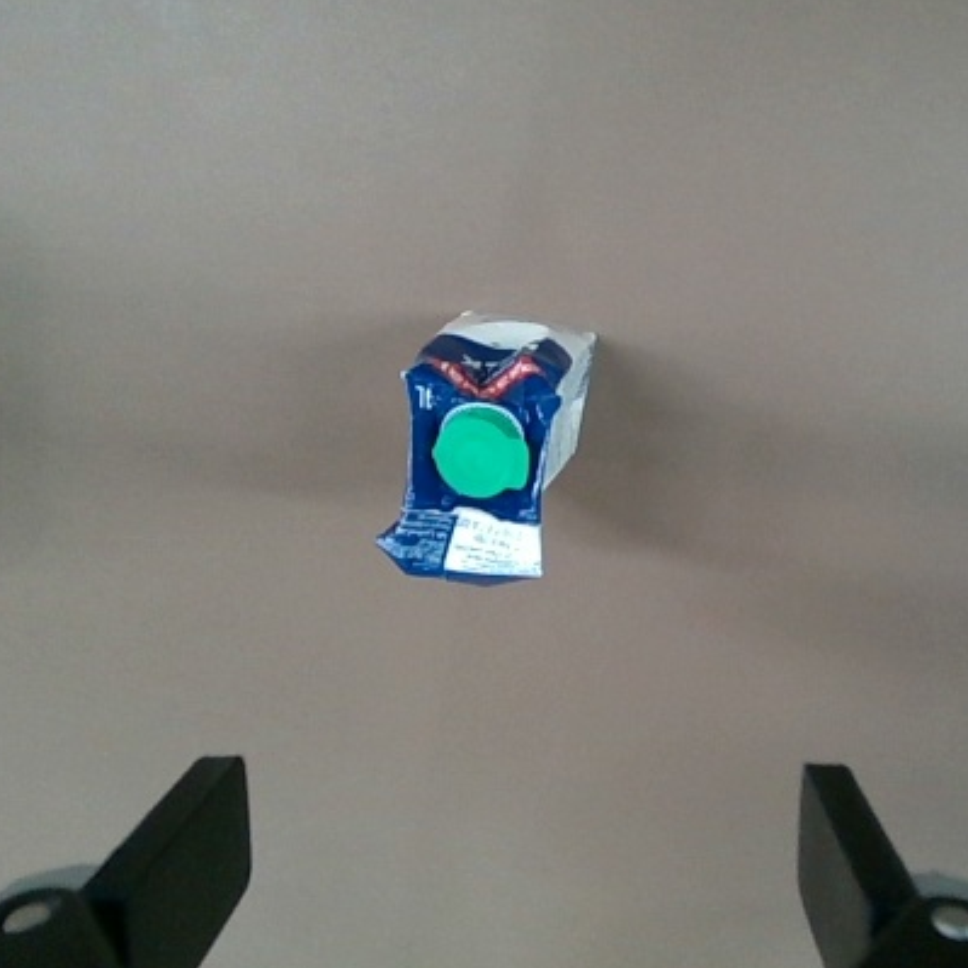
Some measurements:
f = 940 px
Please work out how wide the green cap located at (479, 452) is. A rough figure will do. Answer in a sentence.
It's about 3 centimetres across.
